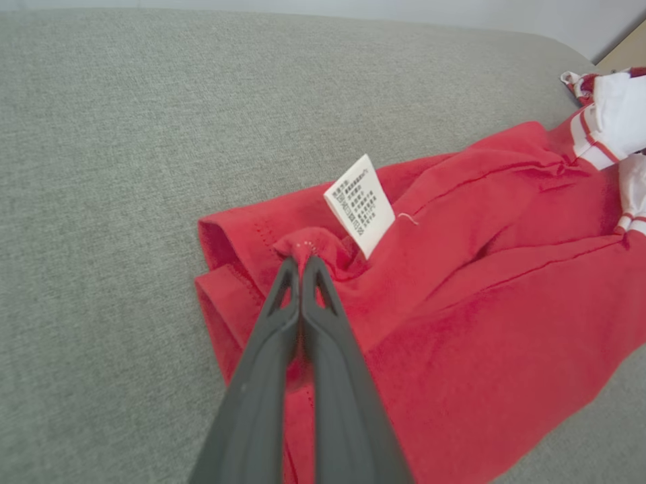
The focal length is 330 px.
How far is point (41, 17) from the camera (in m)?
0.175
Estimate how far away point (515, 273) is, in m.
0.172
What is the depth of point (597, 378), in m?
0.159
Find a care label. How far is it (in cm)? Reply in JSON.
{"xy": [356, 199], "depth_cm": 12.4}
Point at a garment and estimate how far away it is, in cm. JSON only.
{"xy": [496, 298], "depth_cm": 16.5}
